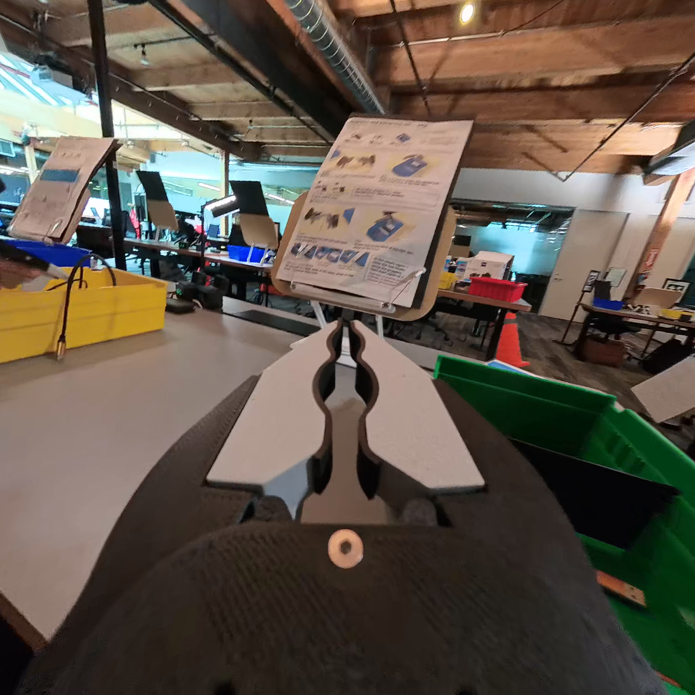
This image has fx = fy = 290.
How far away from the viewer does the surface at (24,318) sit? Measure in meters. Roughly is fine. Just the number. -> 0.4
How far away from the viewer does the surface at (570,360) sit? Measure in meters. Roughly is fine. Just the number. -> 3.6
How far away from the viewer does the surface at (428,337) sit? Measure in meters. Roughly is fine. Just the number. -> 3.7
